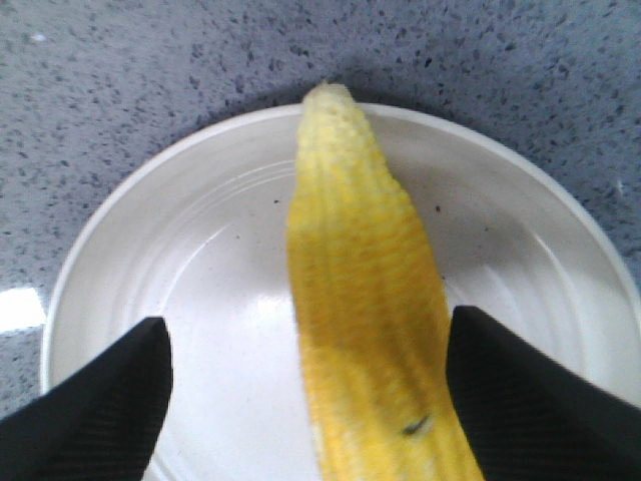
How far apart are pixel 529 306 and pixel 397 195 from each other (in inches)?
2.86

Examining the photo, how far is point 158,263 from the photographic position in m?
0.174

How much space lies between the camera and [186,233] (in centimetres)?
17.1

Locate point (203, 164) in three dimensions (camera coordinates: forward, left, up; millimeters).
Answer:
(160, 34, 18)

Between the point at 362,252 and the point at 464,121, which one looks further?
the point at 464,121

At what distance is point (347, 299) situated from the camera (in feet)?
0.426

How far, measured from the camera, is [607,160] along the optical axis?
0.169m

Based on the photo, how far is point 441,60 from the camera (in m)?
0.166

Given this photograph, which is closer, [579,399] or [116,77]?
[579,399]

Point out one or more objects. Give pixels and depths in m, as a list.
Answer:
- white plate (181,252): 0.175 m

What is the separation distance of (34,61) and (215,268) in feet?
0.326

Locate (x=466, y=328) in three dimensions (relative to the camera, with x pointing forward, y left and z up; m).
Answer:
(0.107, -0.034, -0.023)

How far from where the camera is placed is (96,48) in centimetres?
17.7

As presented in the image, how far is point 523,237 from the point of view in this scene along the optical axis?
6.31 inches

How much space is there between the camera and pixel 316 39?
0.167 metres

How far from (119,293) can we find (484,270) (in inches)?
4.97

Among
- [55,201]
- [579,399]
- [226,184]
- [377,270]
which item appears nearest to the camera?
[579,399]

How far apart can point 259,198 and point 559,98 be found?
105mm
